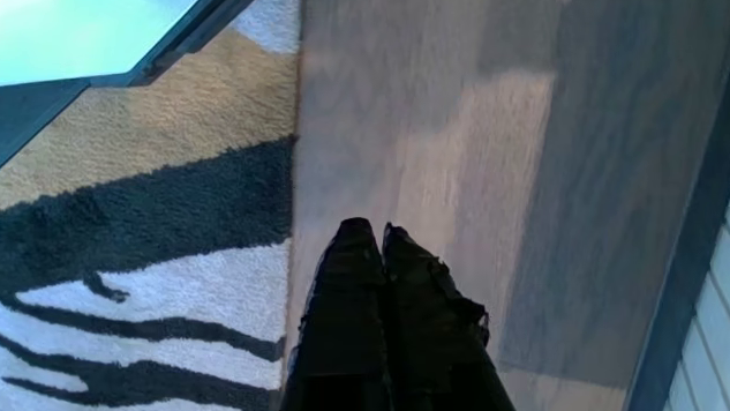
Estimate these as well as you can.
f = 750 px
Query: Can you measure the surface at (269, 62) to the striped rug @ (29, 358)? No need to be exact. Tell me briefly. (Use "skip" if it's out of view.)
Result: Looks like 40 cm.
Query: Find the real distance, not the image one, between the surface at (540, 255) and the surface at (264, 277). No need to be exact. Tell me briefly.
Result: Straight line: 24 cm.
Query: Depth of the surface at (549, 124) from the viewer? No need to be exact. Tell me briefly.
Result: Approximately 57 cm.
